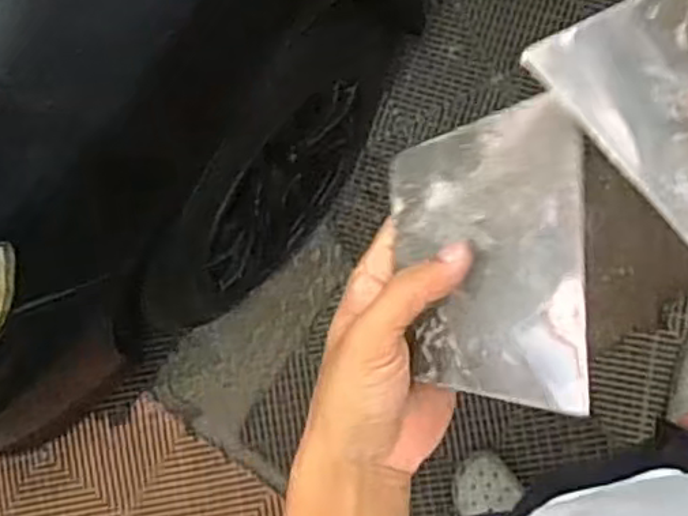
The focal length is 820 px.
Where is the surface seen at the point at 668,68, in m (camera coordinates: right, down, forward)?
(0.139, -0.081, 0.351)

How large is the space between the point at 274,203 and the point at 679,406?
76.0 centimetres

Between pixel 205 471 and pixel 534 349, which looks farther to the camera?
pixel 205 471

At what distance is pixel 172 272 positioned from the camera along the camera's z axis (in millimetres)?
1111

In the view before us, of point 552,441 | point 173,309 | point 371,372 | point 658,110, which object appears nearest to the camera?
point 658,110

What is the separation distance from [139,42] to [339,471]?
564mm

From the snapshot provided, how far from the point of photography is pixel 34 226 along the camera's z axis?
0.872 meters

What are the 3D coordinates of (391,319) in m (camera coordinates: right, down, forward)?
(0.022, 0.028, 0.379)

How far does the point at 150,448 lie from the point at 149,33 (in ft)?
3.021

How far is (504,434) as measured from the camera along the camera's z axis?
1447mm

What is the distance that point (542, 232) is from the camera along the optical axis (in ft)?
1.223

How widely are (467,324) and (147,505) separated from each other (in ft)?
4.173

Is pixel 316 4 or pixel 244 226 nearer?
pixel 316 4

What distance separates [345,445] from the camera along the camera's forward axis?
0.392 meters

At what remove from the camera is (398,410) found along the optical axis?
1.300ft

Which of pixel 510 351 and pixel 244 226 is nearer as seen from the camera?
pixel 510 351

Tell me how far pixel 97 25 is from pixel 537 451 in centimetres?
102.6

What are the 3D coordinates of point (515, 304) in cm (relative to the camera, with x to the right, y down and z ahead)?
(7.9, 2.1, 37.7)

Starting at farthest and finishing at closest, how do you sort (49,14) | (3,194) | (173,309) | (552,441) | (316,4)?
(552,441) → (173,309) → (316,4) → (3,194) → (49,14)

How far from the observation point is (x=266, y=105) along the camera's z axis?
1.057 meters

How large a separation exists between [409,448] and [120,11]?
0.558 metres

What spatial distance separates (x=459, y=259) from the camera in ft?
1.257

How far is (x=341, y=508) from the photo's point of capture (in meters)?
0.403
